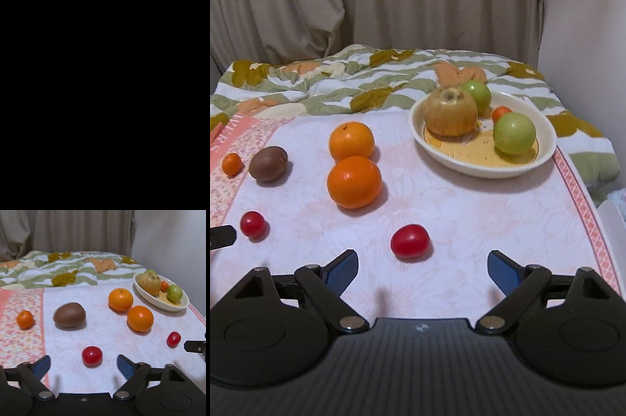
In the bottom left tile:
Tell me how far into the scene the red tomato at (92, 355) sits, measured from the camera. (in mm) 194 mm
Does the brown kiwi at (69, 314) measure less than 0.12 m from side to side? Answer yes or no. Yes
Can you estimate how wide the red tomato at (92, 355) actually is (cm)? 3.2 cm
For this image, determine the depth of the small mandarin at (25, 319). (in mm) 241 mm
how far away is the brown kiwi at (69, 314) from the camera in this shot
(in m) 0.241 m
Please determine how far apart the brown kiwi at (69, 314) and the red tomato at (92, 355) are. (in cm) 9.0 cm
